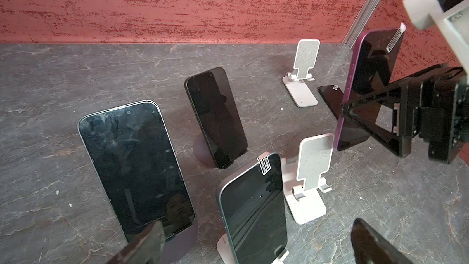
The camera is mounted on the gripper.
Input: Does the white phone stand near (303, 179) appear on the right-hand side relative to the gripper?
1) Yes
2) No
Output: 1
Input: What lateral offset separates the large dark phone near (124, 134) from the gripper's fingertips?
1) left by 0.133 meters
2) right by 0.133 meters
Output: 1
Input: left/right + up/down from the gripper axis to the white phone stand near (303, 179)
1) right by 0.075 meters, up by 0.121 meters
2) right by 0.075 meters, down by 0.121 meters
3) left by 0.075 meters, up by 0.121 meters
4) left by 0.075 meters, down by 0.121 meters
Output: 2
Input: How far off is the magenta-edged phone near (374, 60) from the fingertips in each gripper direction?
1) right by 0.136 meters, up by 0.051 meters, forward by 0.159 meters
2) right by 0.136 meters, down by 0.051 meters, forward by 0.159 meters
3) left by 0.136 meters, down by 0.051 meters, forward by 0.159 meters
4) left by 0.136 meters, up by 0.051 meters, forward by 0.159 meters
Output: 1
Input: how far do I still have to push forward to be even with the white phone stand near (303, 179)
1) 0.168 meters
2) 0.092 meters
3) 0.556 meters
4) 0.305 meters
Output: 1
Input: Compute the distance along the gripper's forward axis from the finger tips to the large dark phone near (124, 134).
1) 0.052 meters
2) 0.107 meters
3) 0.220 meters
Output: 2
